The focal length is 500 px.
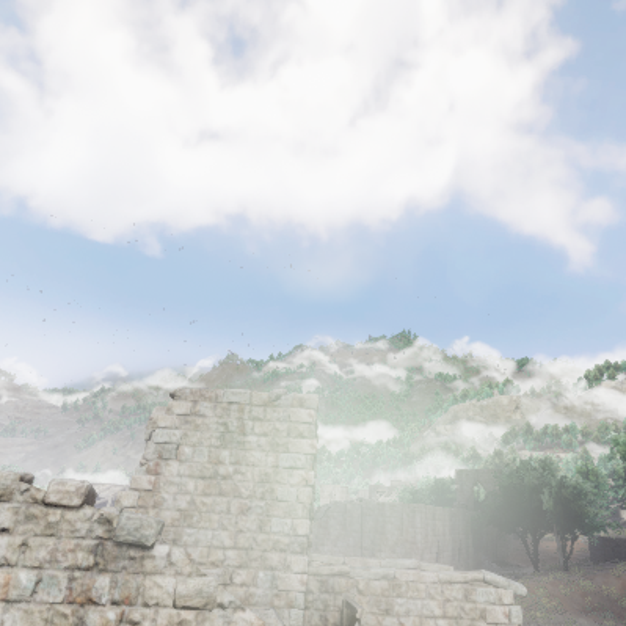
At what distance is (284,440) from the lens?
14.1 metres

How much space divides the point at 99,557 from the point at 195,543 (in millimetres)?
5110

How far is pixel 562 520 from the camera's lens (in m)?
46.0

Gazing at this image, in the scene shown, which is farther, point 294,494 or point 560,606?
point 560,606

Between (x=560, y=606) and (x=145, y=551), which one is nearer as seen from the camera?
(x=145, y=551)

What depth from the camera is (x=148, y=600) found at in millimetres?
8353

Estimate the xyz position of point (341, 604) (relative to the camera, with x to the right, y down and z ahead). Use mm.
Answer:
(807, 8003, 13587)

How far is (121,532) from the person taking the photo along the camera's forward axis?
8584mm

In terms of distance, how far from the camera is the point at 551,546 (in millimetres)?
64279

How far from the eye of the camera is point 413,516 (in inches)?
1502

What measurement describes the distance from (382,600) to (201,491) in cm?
575

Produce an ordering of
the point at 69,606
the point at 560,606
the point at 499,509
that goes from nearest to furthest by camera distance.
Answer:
1. the point at 69,606
2. the point at 560,606
3. the point at 499,509

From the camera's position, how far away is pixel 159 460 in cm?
1397

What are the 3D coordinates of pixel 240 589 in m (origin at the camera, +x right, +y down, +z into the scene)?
(-1.79, 7.06, 12.78)

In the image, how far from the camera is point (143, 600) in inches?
329

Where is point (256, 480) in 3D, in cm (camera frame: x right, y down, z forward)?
(-150, 465, 1374)

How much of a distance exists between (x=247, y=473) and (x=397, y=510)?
95.3 ft

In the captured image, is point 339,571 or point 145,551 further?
point 339,571

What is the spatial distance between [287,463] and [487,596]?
6.59 meters

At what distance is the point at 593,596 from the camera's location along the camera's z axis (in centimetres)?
3805

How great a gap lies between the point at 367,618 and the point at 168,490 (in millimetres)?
6393

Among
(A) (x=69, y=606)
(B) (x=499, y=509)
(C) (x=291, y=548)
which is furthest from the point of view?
(B) (x=499, y=509)

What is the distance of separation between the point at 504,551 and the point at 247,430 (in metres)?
59.2
